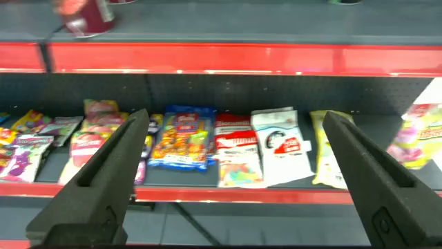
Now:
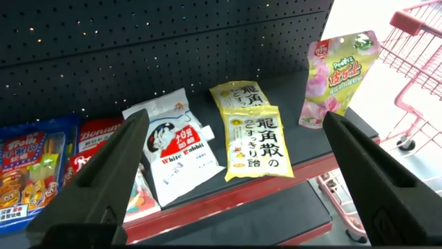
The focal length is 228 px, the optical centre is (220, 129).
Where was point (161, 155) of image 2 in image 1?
[274, 152]
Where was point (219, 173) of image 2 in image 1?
[310, 177]
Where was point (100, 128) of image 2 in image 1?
[230, 120]
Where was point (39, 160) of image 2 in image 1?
[196, 132]
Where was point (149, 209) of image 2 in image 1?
[259, 184]
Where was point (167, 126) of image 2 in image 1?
[280, 133]
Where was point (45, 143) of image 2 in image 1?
[200, 122]
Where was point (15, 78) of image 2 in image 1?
[196, 79]
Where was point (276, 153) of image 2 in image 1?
hidden
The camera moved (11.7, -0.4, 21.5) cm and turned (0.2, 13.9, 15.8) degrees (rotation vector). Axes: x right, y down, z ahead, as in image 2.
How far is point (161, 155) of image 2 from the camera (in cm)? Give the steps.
Match in image 1: (274, 152)
Lens distortion: small
Without the rotation = (274, 152) rotated by (-0.2, -13.9, -15.8) degrees = (223, 144)
Shift in x = 223 - 161 = 62 px
Pixels from centre = 223 - 220 = 3 px
Depth = (focal length * move right - pixels from centre * move ahead) / shift = (228 * 11.7 - 3 * 21.5) / 62 = (2667.6 - 64.5) / 62 = 2603.1 / 62 = 42.0 cm
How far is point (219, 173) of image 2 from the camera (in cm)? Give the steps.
Match in image 1: (310, 177)
Lens distortion: small
Without the rotation = (310, 177) rotated by (-0.2, -13.9, -15.8) degrees = (260, 157)
Shift in x = 260 - 219 = 41 px
Pixels from centre = 260 - 220 = 40 px
Depth = (focal length * move right - pixels from centre * move ahead) / shift = (228 * 11.7 - 40 * 21.5) / 41 = (2667.6 - 860) / 41 = 1807.6 / 41 = 44.1 cm
